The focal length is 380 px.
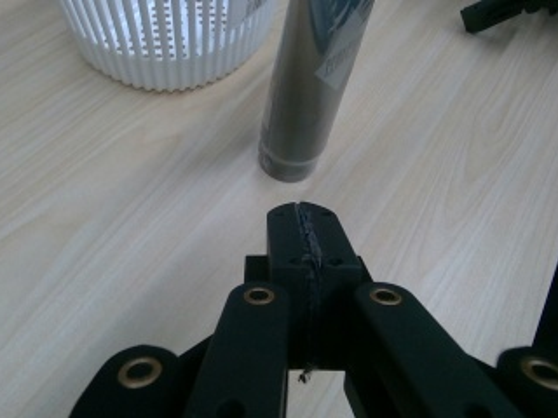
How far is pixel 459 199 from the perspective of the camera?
249 mm

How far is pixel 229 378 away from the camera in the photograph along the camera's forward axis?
0.175 ft

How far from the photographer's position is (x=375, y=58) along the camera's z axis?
298 millimetres

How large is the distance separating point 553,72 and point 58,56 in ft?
1.269

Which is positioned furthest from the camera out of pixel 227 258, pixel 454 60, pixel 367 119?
pixel 454 60

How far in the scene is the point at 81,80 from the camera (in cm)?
24.4

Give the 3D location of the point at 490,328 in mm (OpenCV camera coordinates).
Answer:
(117, 66, 213)

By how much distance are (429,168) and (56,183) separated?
0.232m

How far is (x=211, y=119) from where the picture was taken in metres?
0.246

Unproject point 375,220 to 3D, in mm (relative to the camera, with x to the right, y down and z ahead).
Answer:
(58, 7, 232)

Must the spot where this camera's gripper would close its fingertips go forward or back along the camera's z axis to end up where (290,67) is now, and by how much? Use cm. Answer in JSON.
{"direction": "forward", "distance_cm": 5.4}

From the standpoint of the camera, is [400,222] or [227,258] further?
[400,222]

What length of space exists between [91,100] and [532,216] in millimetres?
296

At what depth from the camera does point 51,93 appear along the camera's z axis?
236mm

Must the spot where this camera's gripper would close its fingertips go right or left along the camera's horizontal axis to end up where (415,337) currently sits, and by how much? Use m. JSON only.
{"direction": "right", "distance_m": 0.017}

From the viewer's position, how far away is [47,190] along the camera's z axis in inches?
8.14

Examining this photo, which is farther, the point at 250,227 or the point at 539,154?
the point at 539,154

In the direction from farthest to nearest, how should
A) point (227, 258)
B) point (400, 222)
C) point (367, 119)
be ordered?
point (367, 119)
point (400, 222)
point (227, 258)

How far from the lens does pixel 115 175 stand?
0.217m

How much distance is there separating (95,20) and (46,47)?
8.0 centimetres

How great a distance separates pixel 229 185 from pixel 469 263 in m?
0.151

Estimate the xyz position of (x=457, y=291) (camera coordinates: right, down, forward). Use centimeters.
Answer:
(10.2, 4.7, 21.9)

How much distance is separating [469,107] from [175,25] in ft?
0.719

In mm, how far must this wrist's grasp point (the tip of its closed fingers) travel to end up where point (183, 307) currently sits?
103

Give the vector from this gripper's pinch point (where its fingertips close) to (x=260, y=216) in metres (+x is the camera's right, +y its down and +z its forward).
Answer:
(-0.016, -0.003, 0.107)

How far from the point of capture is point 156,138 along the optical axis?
9.17 inches
